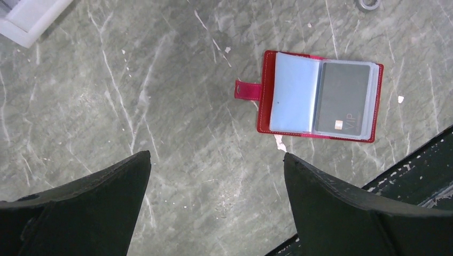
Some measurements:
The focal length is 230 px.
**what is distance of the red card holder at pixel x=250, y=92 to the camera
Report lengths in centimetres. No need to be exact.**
29 centimetres

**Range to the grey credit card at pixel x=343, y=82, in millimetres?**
279 millimetres

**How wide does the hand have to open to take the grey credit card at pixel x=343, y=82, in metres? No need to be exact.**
0.06 metres

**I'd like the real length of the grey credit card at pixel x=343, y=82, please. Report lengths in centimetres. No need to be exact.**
9 centimetres

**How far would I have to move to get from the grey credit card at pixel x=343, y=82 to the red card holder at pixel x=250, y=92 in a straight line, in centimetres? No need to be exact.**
11 centimetres

